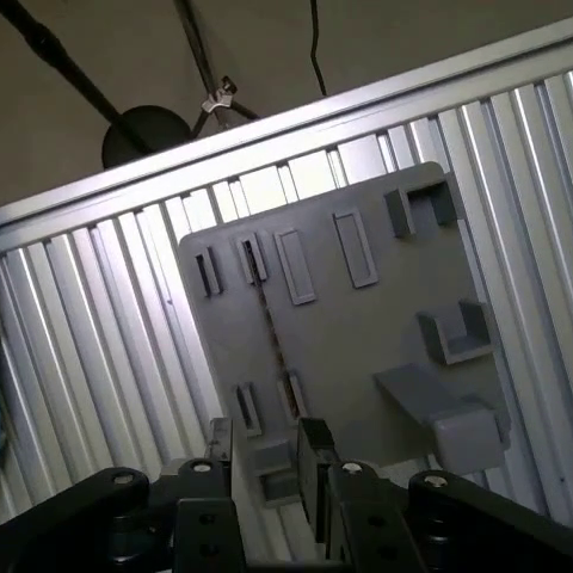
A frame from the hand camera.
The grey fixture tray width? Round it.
20 cm
